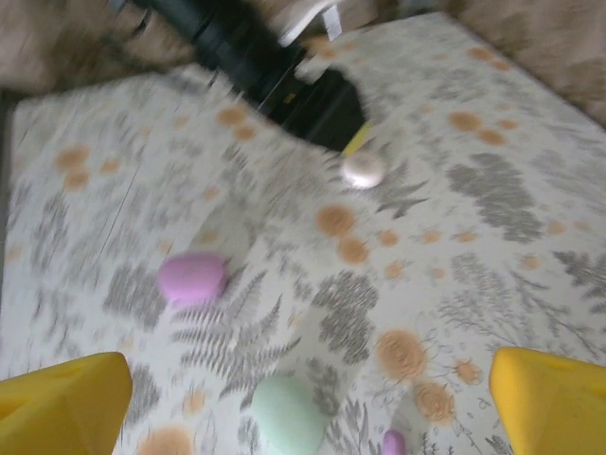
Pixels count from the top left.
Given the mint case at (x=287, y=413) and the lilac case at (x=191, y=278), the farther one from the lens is the lilac case.
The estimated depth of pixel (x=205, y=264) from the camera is 32.7 cm.
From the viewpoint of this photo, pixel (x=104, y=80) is 60.7 cm away.
